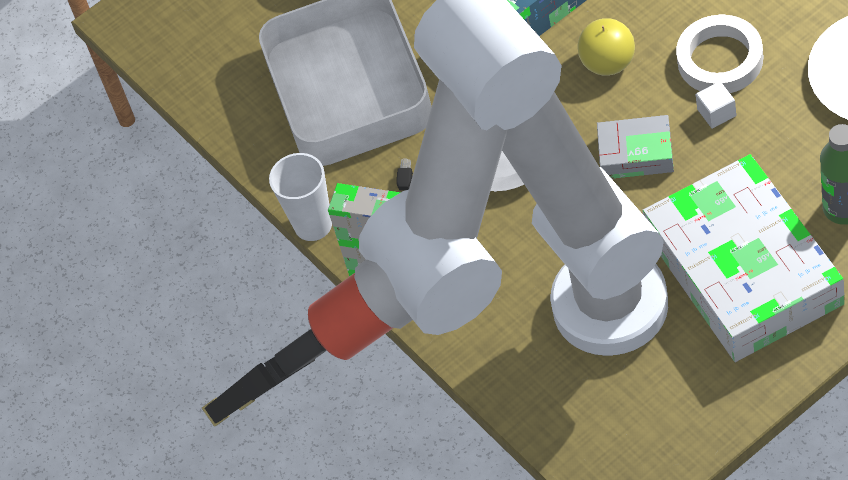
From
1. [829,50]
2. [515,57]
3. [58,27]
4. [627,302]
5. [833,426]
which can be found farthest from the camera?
[58,27]

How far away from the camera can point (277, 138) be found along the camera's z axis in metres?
3.474

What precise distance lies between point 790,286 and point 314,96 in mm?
705

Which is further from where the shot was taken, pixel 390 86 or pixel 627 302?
pixel 390 86

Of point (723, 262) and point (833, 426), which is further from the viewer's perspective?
point (833, 426)

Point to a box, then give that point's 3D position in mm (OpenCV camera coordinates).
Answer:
[635, 146], at (263, -116, 3344)

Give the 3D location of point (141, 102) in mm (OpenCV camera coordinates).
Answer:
(-477, -232, 4540)

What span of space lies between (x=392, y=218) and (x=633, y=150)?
0.620 m

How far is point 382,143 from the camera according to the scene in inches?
135.36

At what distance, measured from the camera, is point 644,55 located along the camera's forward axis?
345.7cm

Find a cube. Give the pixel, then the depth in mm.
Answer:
[716, 104], 3354 mm

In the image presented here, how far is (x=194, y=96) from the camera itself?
3533 millimetres

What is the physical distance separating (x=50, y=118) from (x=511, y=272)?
146.8 cm

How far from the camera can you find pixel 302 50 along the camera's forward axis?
354.3 cm

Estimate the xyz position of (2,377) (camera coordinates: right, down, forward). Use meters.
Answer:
(-0.670, 0.219, 4.279)

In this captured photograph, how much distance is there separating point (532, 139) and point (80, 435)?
156.0 centimetres

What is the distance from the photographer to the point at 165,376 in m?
4.234

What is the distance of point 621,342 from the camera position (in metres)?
3.194

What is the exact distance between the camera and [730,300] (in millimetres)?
3169
